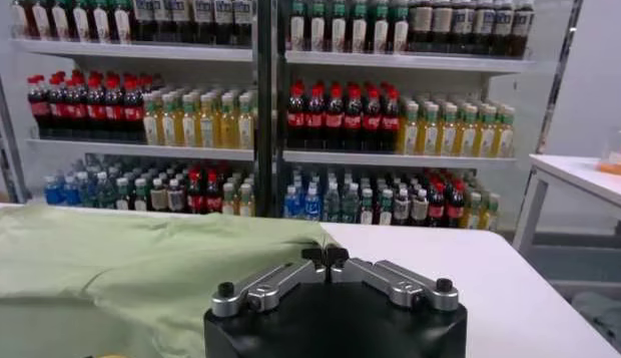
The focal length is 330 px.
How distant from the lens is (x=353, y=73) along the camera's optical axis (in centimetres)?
147.4

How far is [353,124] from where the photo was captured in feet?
4.086

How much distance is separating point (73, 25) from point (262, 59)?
0.745 metres

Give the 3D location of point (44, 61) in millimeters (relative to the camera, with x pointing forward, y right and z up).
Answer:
(1537, -1221, 537)

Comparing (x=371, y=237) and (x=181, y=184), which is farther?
(x=181, y=184)

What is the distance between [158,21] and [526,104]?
53.83 inches

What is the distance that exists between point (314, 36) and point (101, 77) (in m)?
0.884

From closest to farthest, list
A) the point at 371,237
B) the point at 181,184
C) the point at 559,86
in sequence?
the point at 371,237
the point at 559,86
the point at 181,184

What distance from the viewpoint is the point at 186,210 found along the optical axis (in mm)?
1368

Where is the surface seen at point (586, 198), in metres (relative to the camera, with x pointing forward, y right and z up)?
(0.868, 0.738, -0.051)

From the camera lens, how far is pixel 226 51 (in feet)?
3.874

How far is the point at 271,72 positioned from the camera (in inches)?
43.51

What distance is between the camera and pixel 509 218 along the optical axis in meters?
1.275

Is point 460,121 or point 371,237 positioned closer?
point 371,237

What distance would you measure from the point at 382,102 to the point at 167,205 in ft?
3.096

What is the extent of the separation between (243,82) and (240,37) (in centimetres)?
31.4

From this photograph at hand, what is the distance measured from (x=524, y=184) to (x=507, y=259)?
0.873 metres

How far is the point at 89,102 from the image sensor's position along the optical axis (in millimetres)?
1262

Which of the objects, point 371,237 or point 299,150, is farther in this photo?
point 299,150

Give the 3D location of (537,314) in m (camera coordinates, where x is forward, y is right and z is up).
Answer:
(0.382, 0.267, -0.159)

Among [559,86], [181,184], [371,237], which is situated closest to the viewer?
[371,237]

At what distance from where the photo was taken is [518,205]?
48.45 inches

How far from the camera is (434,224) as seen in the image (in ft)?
4.328
